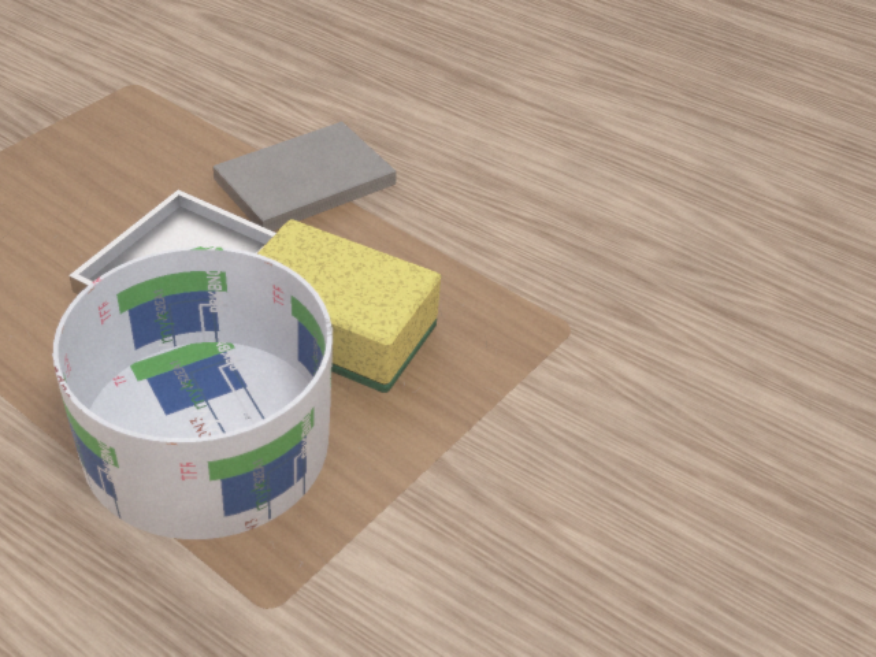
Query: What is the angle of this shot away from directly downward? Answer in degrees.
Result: Approximately 46°.
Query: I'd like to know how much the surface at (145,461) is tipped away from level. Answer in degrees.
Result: Approximately 89°.
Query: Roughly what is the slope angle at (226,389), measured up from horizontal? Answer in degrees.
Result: Approximately 0°.
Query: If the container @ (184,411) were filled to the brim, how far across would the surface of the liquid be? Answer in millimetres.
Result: Approximately 120 mm.
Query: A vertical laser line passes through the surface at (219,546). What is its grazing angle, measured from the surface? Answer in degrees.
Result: Approximately 90°.
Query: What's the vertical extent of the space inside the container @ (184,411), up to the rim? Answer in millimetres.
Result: Approximately 63 mm.
